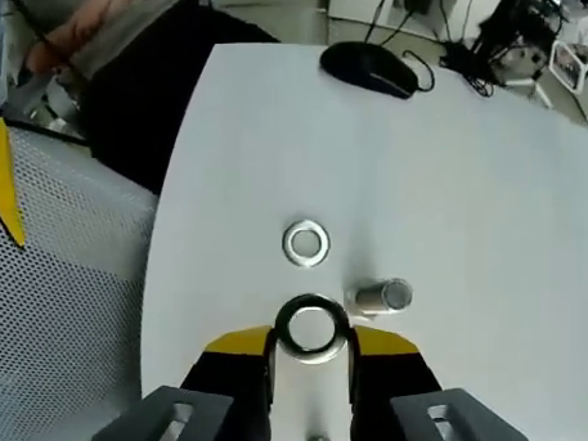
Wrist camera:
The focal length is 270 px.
nearer item, the surface at (110, 311) vs the surface at (461, 183): The surface at (110, 311)
the surface at (443, 73) depth from viewpoint: 28.8 centimetres
the surface at (458, 147) depth value: 24.8 centimetres
the surface at (117, 22) vs the surface at (173, 154) nearer: The surface at (173, 154)
the surface at (193, 176) observed depth: 22.6 centimetres
the surface at (117, 22) distance from the surface at (110, 311): 65.8 centimetres
